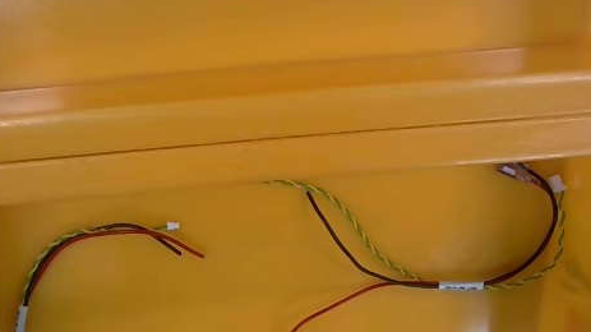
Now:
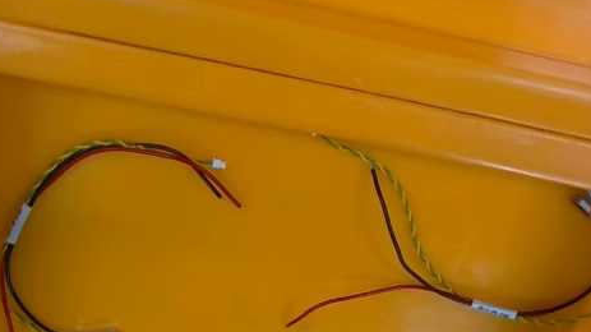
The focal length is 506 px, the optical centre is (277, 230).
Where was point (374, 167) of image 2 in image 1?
[308, 190]
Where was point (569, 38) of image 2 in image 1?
[439, 33]
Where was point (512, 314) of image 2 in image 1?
[479, 285]
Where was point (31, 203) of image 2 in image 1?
[26, 303]
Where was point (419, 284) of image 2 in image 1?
[382, 281]
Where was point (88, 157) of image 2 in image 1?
[62, 250]
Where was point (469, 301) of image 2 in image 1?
[435, 285]
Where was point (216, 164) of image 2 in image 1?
[170, 226]
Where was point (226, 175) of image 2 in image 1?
[183, 233]
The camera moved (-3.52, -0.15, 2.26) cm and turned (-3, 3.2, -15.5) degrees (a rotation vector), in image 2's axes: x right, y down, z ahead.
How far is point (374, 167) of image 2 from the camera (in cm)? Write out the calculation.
In image 1: (308, 190)
Lens distortion: small
Without the rotation = (308, 190) rotated by (3, -3.2, 15.5) degrees = (293, 170)
Parallax in x = 293 − 374 = -81 px
Pixels from centre = 293 − 277 = 16 px
Depth = (focal length × move right − pixels from centre × move ahead) ÷ parallax = (506 × (-3.52) − 16 × 2.26) ÷ (-81) = (-1781.12 − 36.16) ÷ (-81) = -1817.28 ÷ (-81) = 22.4 cm
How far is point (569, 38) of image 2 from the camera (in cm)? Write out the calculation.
In image 1: (439, 33)
Lens distortion: small
Without the rotation = (439, 33) rotated by (3, -3.2, 15.5) degrees = (461, 53)
Parallax in x = 461 − 569 = -108 px
Pixels from centre = 461 − 277 = 184 px
Depth = (focal length × move right − pixels from centre × move ahead) ÷ parallax = (506 × (-3.52) − 184 × 2.26) ÷ (-108) = (-1781.12 − 415.84) ÷ (-108) = -2196.96 ÷ (-108) = 20.3 cm
